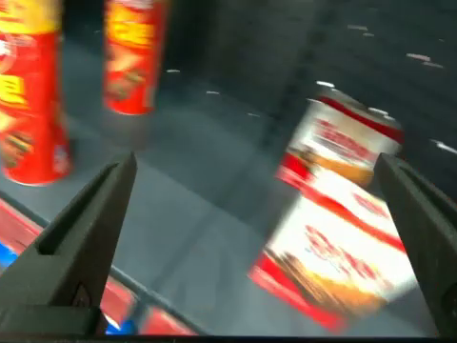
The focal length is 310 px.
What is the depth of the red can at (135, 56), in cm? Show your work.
Physical span ~ 6.9 cm
Edge pixels: (107, 56), (160, 57)
Apparent span = sqrt((160 - 107)**2 + (57 - 56)**2) = 53 px
Depth = focal length * physical span / apparent span = 310 * 6.9 / 53 = 40.4 cm
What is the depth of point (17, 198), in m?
0.313
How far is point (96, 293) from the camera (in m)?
0.086
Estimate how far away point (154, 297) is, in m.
0.287
